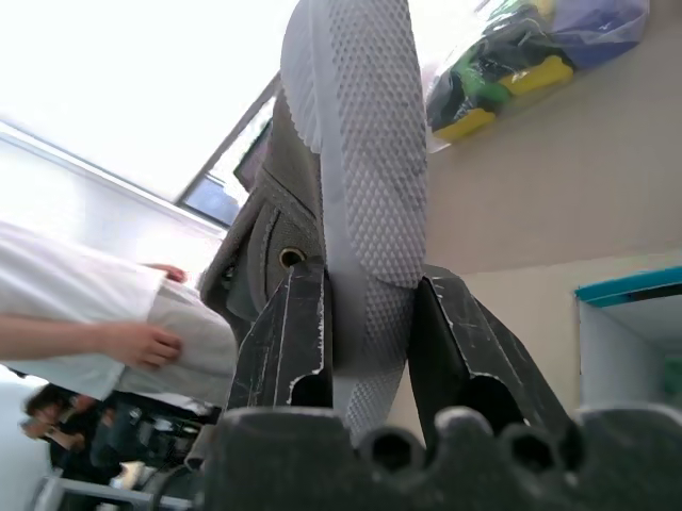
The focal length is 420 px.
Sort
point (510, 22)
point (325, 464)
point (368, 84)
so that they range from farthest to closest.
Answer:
point (510, 22), point (368, 84), point (325, 464)

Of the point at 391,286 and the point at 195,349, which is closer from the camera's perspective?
the point at 391,286

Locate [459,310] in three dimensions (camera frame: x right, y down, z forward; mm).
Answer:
(21, 9, 72)

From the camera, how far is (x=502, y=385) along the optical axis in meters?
0.062

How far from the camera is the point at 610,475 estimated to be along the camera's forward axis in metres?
0.051

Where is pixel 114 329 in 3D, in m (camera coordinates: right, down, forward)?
(-0.515, 0.173, 0.972)

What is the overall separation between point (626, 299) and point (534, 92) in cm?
27.6

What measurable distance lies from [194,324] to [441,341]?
3.451 ft

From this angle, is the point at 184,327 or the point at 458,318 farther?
the point at 184,327

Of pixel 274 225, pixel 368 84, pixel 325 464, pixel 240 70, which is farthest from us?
pixel 240 70

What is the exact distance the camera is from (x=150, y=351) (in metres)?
0.982

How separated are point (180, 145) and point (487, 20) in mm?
1084

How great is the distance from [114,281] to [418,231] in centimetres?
111.9

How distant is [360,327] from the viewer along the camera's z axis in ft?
0.264

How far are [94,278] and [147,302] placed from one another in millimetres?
138

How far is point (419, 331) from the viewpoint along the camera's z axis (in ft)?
0.258

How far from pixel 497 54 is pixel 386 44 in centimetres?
38.9

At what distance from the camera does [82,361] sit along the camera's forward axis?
3.186ft

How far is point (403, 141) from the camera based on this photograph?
7.5cm

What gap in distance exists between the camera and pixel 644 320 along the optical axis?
21.7cm

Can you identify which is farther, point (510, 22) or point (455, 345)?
point (510, 22)

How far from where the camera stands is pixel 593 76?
0.368m

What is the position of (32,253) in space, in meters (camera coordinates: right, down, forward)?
(-0.712, -0.002, 0.978)
